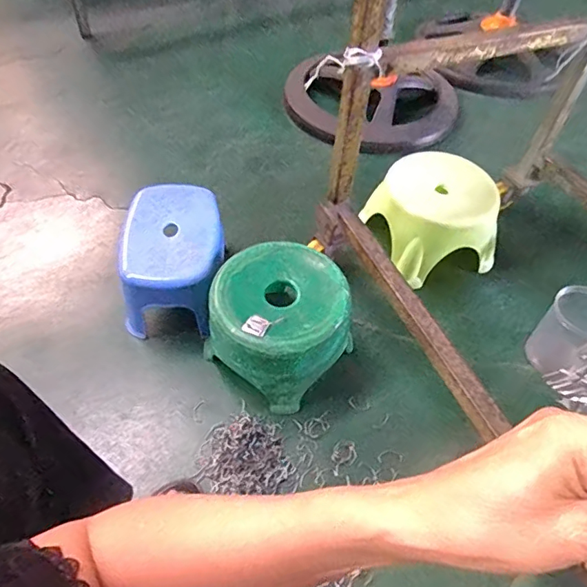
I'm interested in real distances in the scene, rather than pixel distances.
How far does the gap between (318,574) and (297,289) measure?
1.788 ft

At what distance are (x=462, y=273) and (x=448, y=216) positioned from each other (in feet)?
0.480

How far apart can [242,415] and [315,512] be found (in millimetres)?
557

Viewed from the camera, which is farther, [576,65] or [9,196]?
[9,196]

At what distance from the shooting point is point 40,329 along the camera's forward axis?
883mm

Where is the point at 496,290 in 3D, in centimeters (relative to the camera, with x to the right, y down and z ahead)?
(40.3, -0.6, 100.3)

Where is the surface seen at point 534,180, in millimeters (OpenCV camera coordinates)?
(519, -244, 1085)

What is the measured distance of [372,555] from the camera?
0.230 metres

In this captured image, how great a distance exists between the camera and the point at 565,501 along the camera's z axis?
200 mm

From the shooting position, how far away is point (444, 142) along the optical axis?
1.320m

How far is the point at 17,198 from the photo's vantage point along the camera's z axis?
1.092m

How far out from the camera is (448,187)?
998 mm

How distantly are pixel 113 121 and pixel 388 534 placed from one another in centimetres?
131.3

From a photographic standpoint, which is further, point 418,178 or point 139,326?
point 418,178

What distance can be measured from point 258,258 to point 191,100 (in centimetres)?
77.6

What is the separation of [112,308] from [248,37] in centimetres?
117.9

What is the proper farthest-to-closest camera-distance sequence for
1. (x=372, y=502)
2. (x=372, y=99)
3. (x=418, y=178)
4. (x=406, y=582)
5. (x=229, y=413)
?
1. (x=372, y=99)
2. (x=418, y=178)
3. (x=229, y=413)
4. (x=406, y=582)
5. (x=372, y=502)

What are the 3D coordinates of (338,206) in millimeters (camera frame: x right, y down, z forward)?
(79, -153, 887)

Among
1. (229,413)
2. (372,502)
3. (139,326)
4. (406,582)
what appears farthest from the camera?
(139,326)

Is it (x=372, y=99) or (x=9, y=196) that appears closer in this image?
(x=9, y=196)

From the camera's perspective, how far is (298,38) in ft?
5.796

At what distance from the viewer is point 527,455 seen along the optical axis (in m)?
0.207

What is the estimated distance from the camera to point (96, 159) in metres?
1.224
